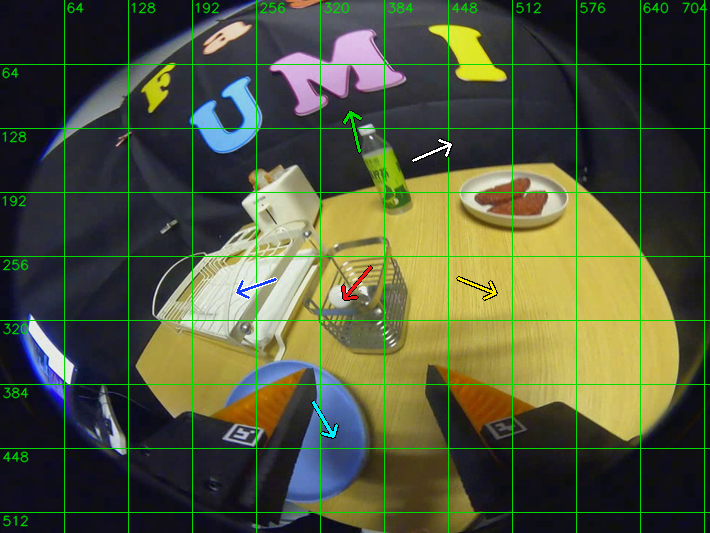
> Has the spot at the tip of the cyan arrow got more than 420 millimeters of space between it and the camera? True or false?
false
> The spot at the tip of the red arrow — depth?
~237 millimeters
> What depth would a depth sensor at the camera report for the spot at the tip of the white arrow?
~583 millimeters
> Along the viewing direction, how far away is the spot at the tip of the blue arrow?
~480 millimeters
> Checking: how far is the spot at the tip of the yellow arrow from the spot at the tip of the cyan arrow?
~250 millimeters
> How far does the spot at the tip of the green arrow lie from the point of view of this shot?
~569 millimeters
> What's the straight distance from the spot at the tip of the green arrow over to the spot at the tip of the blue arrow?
~625 millimeters
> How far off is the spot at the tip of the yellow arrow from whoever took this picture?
~246 millimeters
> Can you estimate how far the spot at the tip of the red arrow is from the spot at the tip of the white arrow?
~633 millimeters
